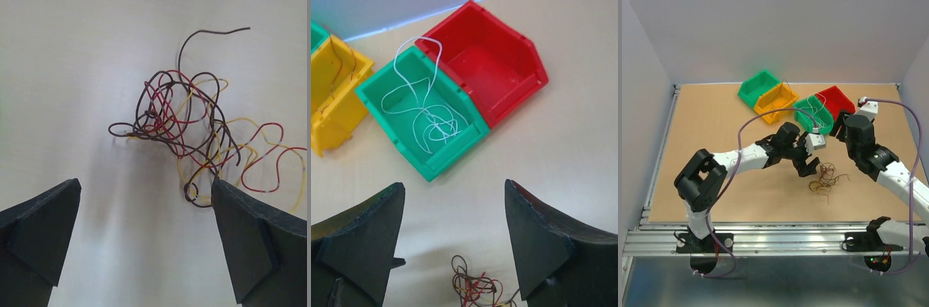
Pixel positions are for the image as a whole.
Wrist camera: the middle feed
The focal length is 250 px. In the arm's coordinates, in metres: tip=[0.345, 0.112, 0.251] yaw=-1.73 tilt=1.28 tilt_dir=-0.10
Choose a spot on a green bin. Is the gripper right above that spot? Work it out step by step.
Green bin: at (449, 157)
Spot straight below the gripper: (494, 230)
Offset right in the image ~ -0.055 m
Offset up in the image ~ 0.101 m
Image right, in the arm's axes = (cos(yaw), sin(yaw)) = (cos(-1.73), sin(-1.73)) = (-0.159, -0.987)
Image up, in the arm's axes = (-sin(yaw), cos(yaw)) = (0.987, -0.159)
Move = offset right * image right + offset up * image up = -0.055 * (-0.159, -0.987) + 0.101 * (0.987, -0.159) = (0.108, 0.038) m
Goal = tip + move = (0.345, 0.112) + (0.108, 0.038) = (0.453, 0.150) m
Length of the move = sqrt(0.108**2 + 0.038**2) = 0.114 m
Lined up (within 0.02 m)? 0.114 >= 0.02, so no
